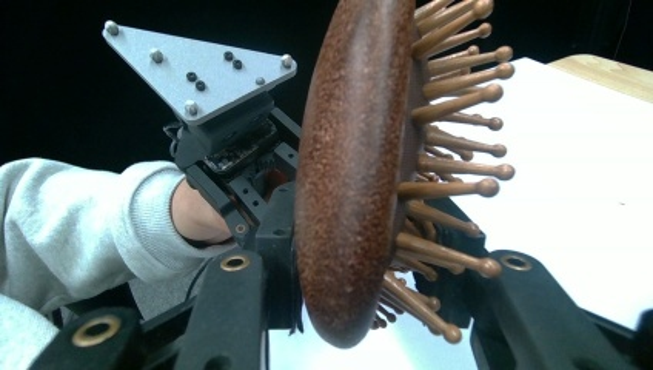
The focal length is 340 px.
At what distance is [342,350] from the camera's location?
0.236m

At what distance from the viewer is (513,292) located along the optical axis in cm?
6.2

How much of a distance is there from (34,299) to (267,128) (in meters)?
0.277

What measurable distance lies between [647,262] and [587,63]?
1.287ft

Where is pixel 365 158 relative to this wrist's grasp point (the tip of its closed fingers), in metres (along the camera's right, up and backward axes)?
(-0.002, 0.011, 0.056)

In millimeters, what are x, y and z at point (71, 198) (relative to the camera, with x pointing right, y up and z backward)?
(-221, -12, -288)

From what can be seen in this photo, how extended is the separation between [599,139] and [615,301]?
0.195 m

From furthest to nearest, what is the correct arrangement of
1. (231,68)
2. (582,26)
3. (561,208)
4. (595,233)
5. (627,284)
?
(582,26)
(561,208)
(595,233)
(627,284)
(231,68)

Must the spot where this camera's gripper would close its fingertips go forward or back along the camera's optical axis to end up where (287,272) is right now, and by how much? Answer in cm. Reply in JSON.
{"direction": "back", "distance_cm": 3.7}

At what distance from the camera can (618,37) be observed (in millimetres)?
1134

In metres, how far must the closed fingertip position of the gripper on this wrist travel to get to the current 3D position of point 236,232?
0.094

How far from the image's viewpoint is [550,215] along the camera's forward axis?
28.4cm

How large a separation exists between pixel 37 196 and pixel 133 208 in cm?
11.0

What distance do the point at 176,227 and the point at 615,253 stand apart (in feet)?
1.077

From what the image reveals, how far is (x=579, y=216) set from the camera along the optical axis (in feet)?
0.907

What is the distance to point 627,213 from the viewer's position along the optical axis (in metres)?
0.269

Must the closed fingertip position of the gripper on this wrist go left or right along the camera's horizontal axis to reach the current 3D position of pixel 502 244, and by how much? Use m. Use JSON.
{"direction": "right", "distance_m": 0.136}

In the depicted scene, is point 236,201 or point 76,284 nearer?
point 236,201

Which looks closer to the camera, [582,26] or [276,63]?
[276,63]

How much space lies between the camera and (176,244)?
0.259 meters

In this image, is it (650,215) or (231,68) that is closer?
(231,68)

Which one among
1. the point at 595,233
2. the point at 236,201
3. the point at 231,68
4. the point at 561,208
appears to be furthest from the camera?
the point at 561,208

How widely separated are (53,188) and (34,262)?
0.215 feet

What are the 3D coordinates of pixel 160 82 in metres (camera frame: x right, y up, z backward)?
(-0.078, 0.048, -0.158)

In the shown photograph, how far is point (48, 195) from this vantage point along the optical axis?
0.292 meters

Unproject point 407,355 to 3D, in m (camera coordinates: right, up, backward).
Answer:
(0.055, -0.115, -0.224)

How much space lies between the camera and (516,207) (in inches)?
11.79
